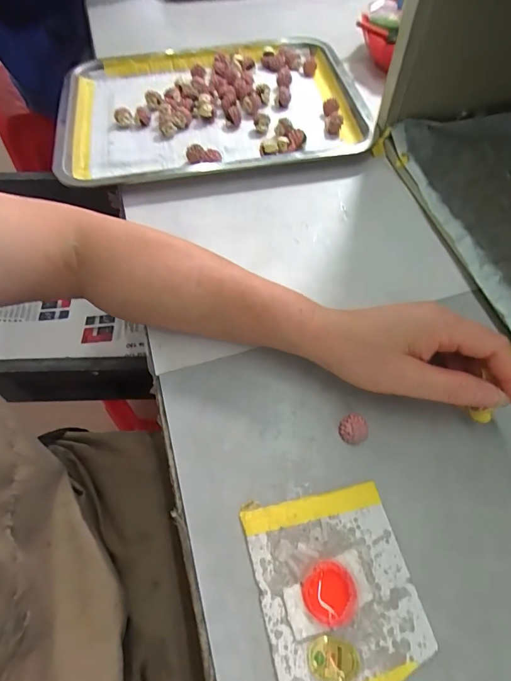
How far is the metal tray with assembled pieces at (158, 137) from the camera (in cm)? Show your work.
Edge pixels: (55, 131), (362, 97)
True span ≈ 38.9 cm
Span in the image = √((362 − 55)² + (131 − 97)²) = 309 px
Focal length ≈ 390 px
Depth = focal length × true span ÷ span in the image = 390 × 38.9 ÷ 309 = 49.1 cm
